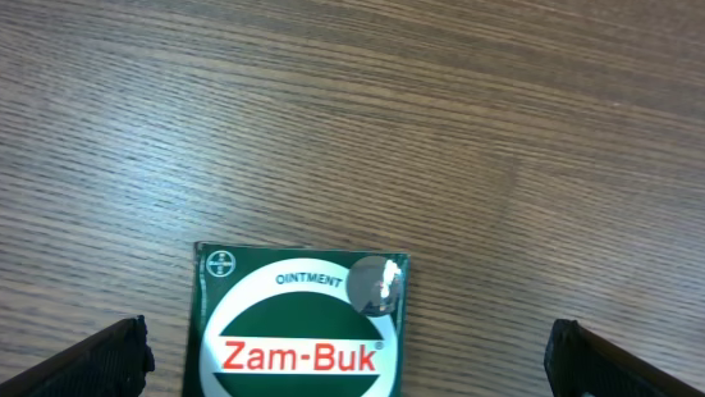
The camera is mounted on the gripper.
[request] Point (x=552, y=185) is how far from the camera? (Unit: centimeters)
[reply] 16.3
[request] What depth does the camera see point (x=149, y=48) at? (Unit: centimeters)
[reply] 15.2
[request] Hey, which is nearer the camera, point (x=344, y=291) or point (x=517, y=300)?
[reply] point (x=344, y=291)
[request] What's the distance between point (x=552, y=185) and point (x=494, y=389)? (Unit: centimeters)
[reply] 8.0
